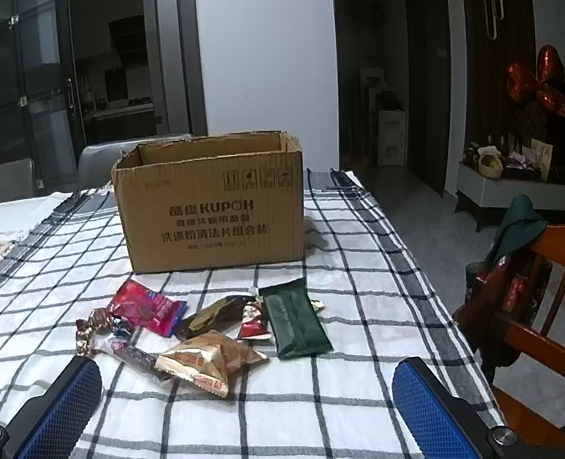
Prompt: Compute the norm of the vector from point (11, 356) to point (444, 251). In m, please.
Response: 2.13

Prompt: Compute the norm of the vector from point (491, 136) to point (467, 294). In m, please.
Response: 2.25

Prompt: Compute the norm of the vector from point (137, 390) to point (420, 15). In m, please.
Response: 3.58

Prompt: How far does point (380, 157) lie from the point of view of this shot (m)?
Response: 3.64

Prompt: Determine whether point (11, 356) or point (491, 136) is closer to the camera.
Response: point (11, 356)

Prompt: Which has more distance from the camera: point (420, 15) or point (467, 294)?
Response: point (420, 15)

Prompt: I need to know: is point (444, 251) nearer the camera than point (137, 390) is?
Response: No

